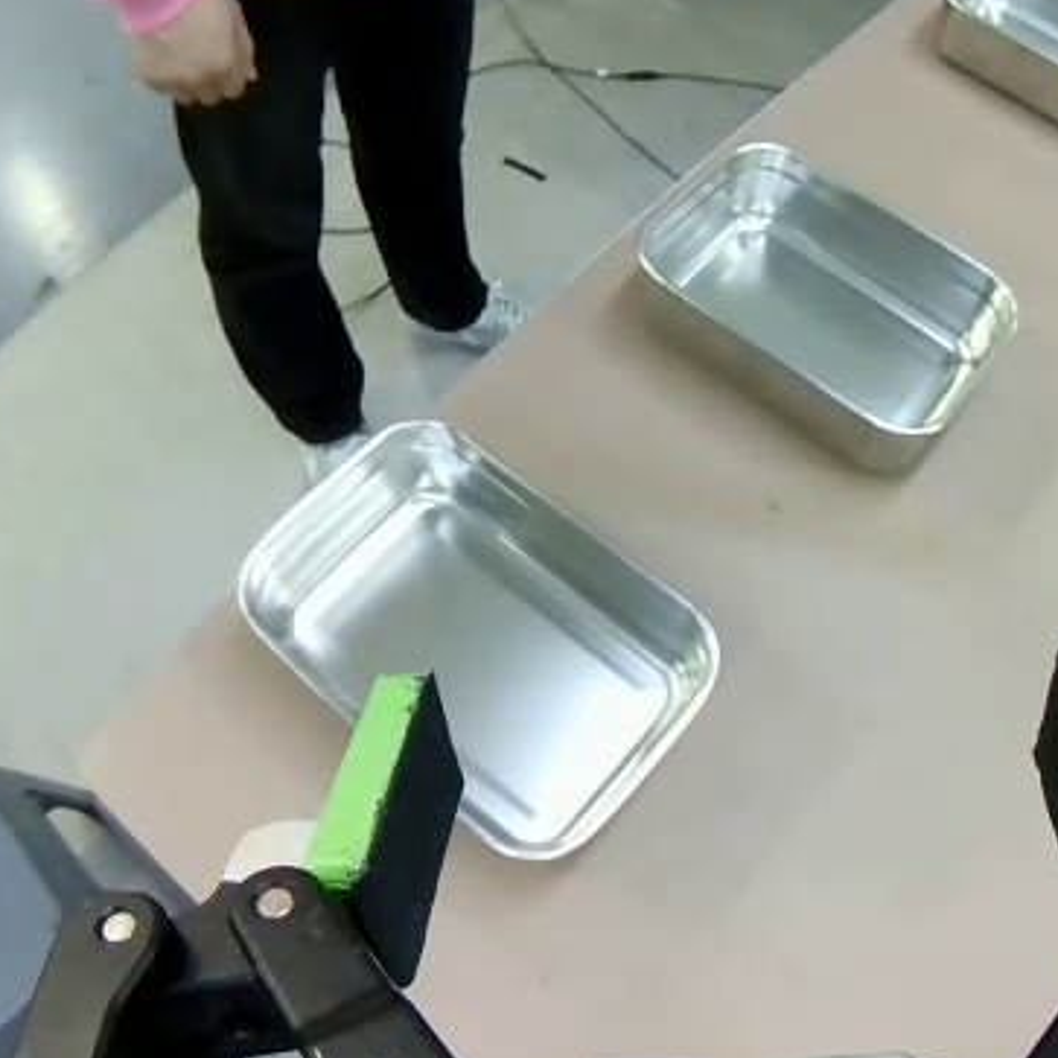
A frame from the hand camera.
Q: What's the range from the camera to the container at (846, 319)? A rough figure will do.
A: 0.59 m
